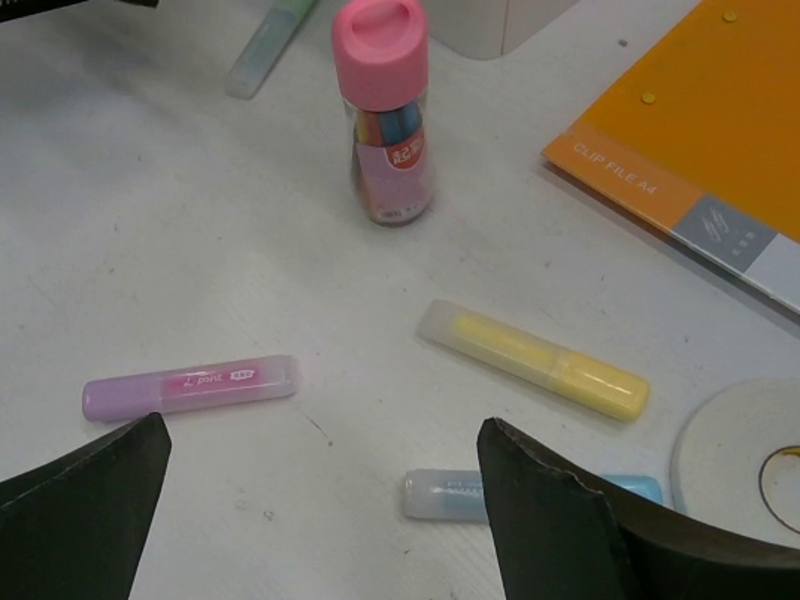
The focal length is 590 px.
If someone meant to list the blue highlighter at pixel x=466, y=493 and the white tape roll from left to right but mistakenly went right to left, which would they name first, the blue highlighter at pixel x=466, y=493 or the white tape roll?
The white tape roll
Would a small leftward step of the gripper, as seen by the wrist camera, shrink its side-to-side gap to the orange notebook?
No
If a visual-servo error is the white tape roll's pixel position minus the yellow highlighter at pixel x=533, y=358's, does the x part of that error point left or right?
Right
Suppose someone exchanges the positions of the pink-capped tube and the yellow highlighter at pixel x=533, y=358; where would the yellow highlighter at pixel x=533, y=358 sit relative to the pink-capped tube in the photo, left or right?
Left
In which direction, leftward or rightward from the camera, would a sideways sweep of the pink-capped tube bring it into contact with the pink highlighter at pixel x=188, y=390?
Leftward
